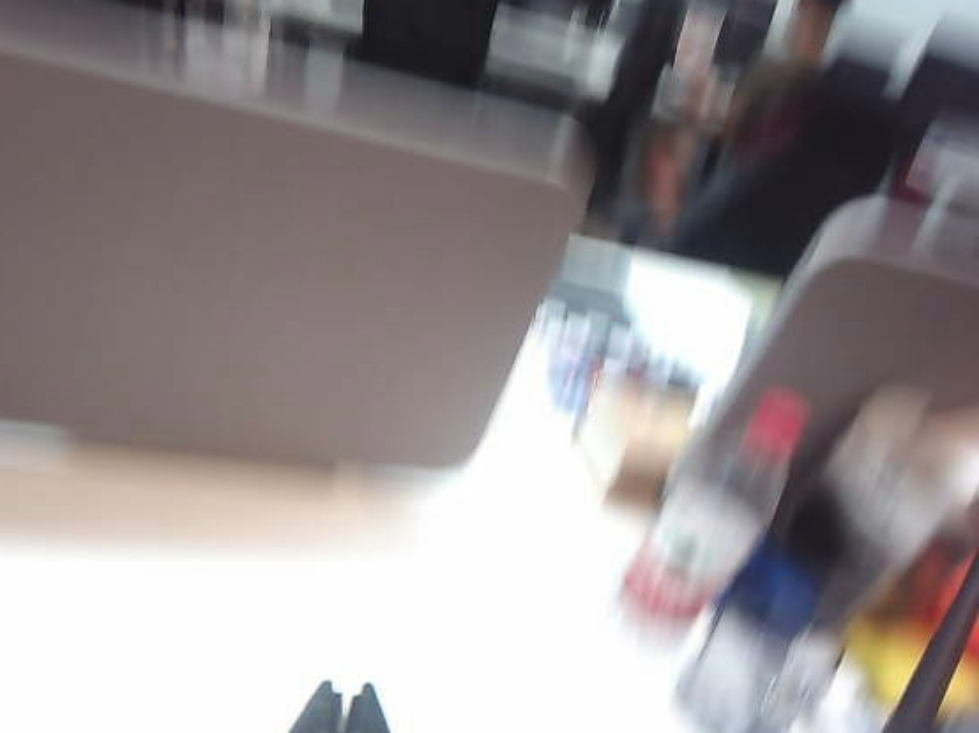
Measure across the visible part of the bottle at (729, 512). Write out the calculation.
Physical size ≈ 7.2 cm
Endpoints: (677, 480), (763, 534)
Size in the image = √((763 - 677)² + (534 - 480)²) = 102 px
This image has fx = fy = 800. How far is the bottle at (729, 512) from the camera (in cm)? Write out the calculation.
Depth = focal length · physical size / size in the image = 800 · 7.2 / 102 = 56.5 cm
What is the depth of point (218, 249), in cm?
54.4
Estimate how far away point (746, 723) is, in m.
0.57
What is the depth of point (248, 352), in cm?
59.6
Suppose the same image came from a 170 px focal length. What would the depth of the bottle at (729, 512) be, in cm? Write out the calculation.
Depth = focal length · physical size / size in the image = 170 · 7.2 / 102 = 12.0 cm
